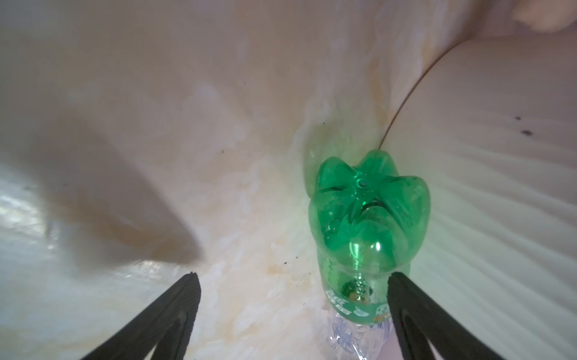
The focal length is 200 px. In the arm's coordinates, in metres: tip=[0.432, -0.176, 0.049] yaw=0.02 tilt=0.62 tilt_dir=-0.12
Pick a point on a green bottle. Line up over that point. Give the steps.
Green bottle: at (369, 208)
Spot straight below the gripper: (253, 234)
Offset right in the image ≈ 0.042 m
Offset up in the image ≈ 0.029 m
Image right, in the arm's axes = (cos(yaw), sin(yaw)) = (cos(0.02), sin(0.02)) = (1.000, 0.020)
Image up, in the arm's axes = (-sin(yaw), cos(yaw)) = (-0.020, 1.000)
Move = offset right × image right + offset up × image up = 0.042 × (1.000, 0.020) + 0.029 × (-0.020, 1.000) = (0.041, 0.030) m
New position = tip + move = (0.432, -0.176) + (0.041, 0.030) = (0.473, -0.146) m
Length of the move = √(0.041² + 0.030²) = 0.051 m
Already lined up (within 0.02 m)? 0.051 ≥ 0.02, so no
